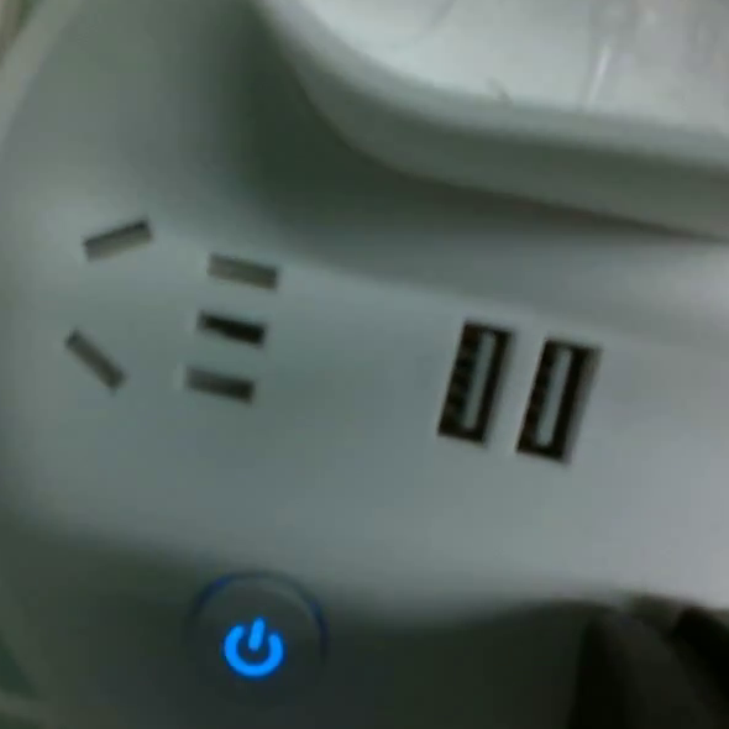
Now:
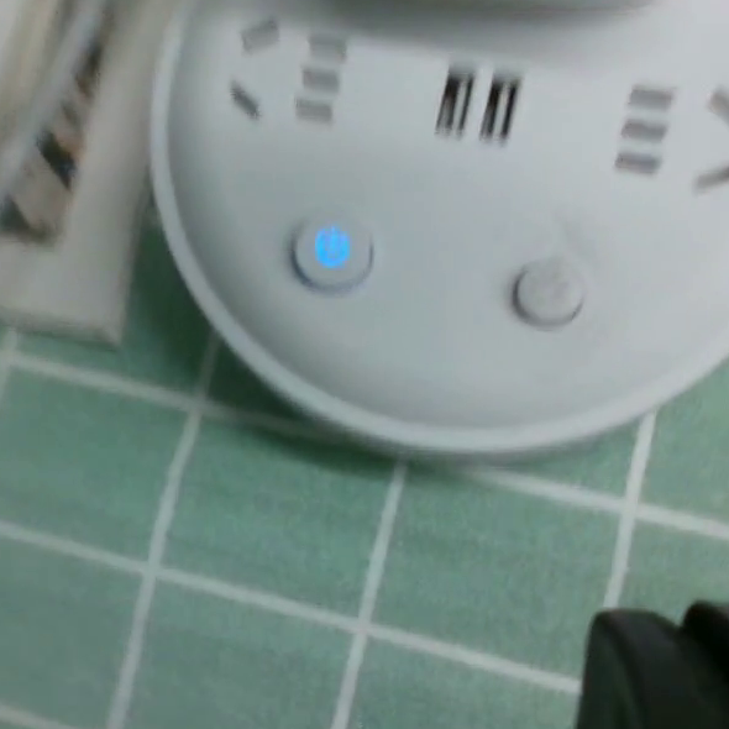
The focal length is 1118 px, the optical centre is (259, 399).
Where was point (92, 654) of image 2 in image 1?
out of view
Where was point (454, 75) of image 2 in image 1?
[473, 332]
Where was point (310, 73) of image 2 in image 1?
[214, 321]
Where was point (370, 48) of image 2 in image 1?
[323, 283]
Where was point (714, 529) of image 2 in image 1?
out of view
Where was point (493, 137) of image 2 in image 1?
[542, 442]
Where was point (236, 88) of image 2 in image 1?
[77, 340]
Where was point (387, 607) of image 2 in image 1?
out of view
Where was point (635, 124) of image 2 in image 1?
out of view
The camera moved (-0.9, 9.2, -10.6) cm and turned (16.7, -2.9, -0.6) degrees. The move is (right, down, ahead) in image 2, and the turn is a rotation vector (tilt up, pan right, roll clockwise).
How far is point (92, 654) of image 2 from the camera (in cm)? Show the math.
Match in image 1: out of view, so can't triangulate
Depth by eye ≈ 24.9 cm
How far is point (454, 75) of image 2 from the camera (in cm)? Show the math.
Match in image 1: (473, 332)
Lens distortion: small
Without the rotation = (473, 332) rotated by (-16.7, 2.9, 0.6) degrees = (538, 667)
Disparity in y = 667 − 75 = 592 px
Pixels from centre = 667 − 399 = 268 px
Depth = (focal length × move down − pixels from centre × move ahead) ÷ disparity = (1118 × 9.2 − 268 × (-10.6)) ÷ 592 = (10285.6 − (-2840.8)) ÷ 592 = 13126.4 ÷ 592 = 22.2 cm
